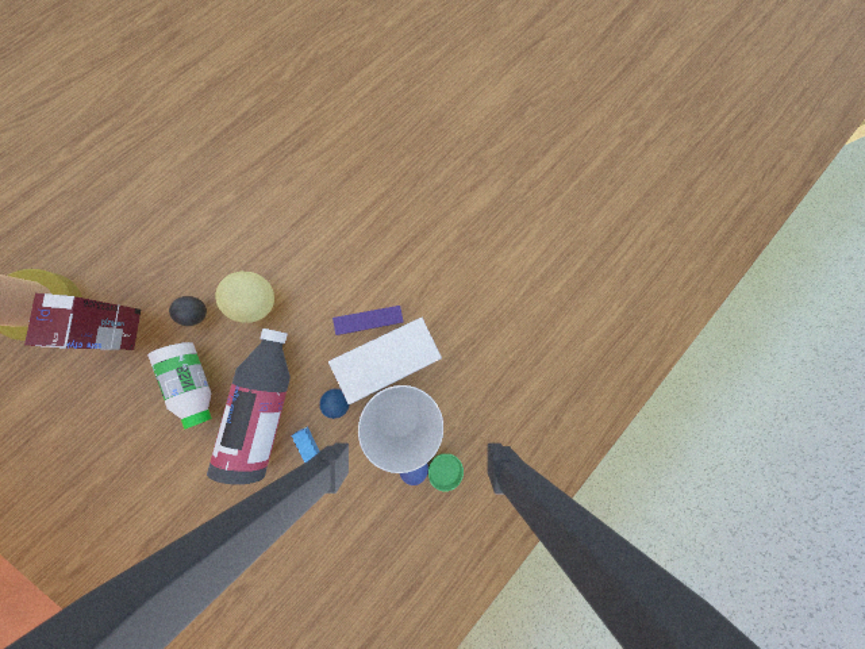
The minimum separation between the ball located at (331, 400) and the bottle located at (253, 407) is 43 millimetres.
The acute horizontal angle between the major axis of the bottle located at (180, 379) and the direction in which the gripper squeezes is 68 deg.
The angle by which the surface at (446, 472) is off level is 0 deg.
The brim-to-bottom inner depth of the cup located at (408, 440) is 95 millimetres.
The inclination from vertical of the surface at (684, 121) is 90 deg.
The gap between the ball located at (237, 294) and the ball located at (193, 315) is 25 millimetres.
